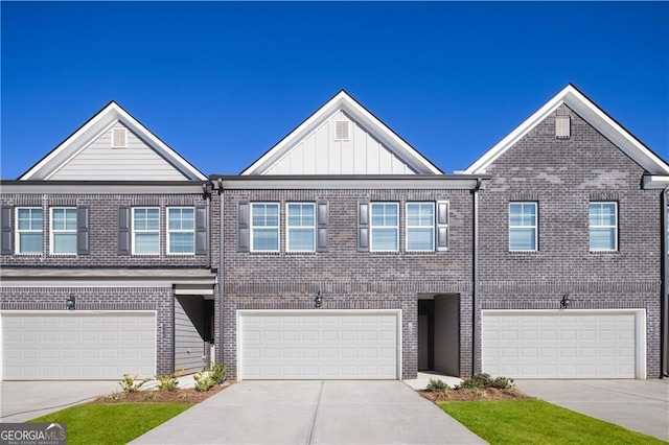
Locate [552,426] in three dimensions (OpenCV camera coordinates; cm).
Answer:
(396, 371, 962)

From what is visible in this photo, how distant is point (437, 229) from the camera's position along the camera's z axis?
628 inches

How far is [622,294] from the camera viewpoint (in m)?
15.9

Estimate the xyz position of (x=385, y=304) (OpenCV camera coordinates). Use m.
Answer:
(1.51, 2.44, 15.76)

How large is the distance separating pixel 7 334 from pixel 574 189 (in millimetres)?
17501

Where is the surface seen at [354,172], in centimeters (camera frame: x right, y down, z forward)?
(63, -152, 1627)

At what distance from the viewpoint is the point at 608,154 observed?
16.2 metres

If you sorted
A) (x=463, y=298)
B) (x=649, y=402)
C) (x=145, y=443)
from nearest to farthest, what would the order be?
(x=145, y=443) → (x=649, y=402) → (x=463, y=298)

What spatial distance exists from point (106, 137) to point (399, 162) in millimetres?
9428

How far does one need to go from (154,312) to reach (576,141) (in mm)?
13784

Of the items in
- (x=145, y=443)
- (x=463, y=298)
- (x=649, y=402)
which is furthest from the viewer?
(x=463, y=298)

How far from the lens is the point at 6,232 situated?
53.2ft

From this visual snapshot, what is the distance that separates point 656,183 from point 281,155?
11.4 meters

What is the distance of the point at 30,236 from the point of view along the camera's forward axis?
16.3m

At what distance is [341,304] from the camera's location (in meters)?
15.7

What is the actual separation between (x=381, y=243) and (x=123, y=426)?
347 inches

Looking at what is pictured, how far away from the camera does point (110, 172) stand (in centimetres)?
1688

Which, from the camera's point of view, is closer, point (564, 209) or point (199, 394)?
point (199, 394)

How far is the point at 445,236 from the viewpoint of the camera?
52.2ft

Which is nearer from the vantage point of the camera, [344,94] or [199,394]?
[199,394]

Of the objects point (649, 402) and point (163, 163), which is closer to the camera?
point (649, 402)

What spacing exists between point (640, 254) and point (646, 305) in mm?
1536

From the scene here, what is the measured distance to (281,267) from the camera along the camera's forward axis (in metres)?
15.9
